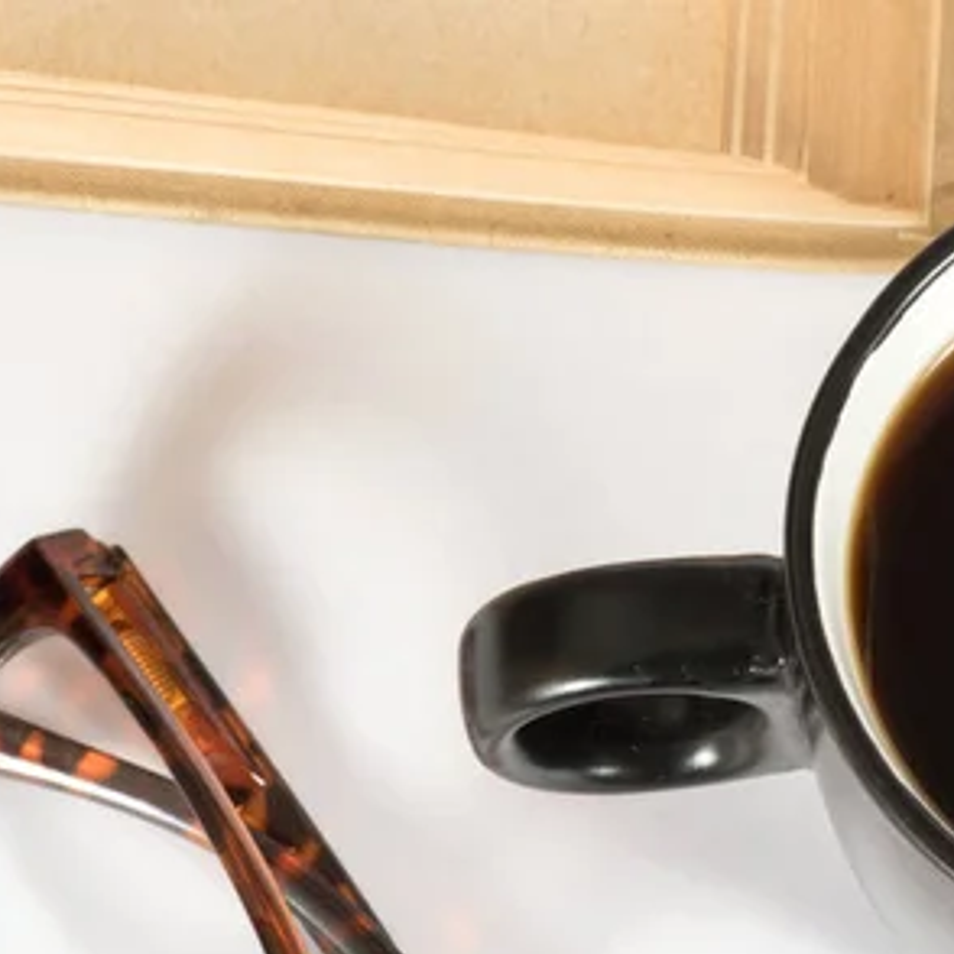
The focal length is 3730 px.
Q1. Need depth of the mug handle from the camera. In centimeters, please. Format: JSON
A1. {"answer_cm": 36.8}

Q2. What distance separates the coffee mug at (880,799) from the camera (centimeters)? Format: JSON
A2. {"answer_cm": 35.4}

